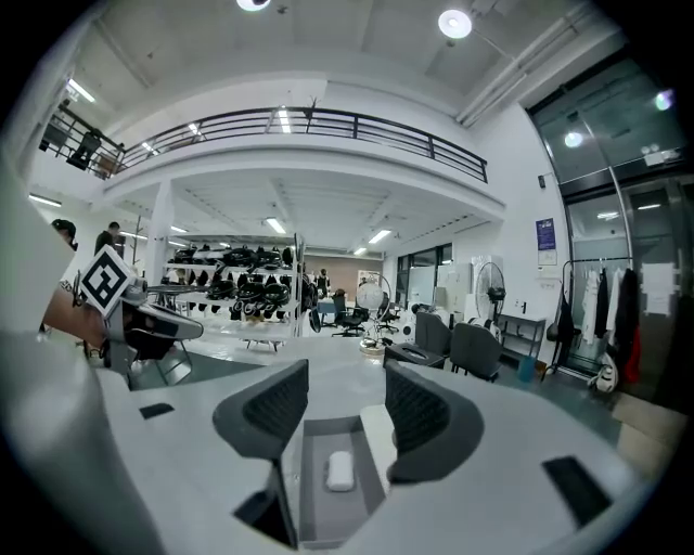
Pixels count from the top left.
[request] Which of these is closer to the viewer: the spot at (319,207) or the spot at (252,294)? Tell me briefly.
[reply] I'd say the spot at (252,294).
[request] Compute the depth of the spot at (362,270) in camera coordinates. A rough figure will do. Tell me briefly.
[reply] Estimated at 5.6 meters.
[request] Which object lies further away from the lens, the spot at (281,189) or the spot at (326,232)? Tell me briefly.
[reply] The farther one is the spot at (326,232).
[request] Give an estimate of the distance between the spot at (244,146) and the spot at (252,294). A rough figure will do. Tell me briefly.
[reply] Around 1.8 meters, point to point.
[request] How far away from the viewer does the spot at (225,288) sit? A rough figure will do. Tell me briefly.
[reply] 1.8 meters or so.
[request] Please report the distance between the lens and the spot at (244,146). A rough figure will do. Tell me briefly.
[reply] 1.4 meters from the camera.
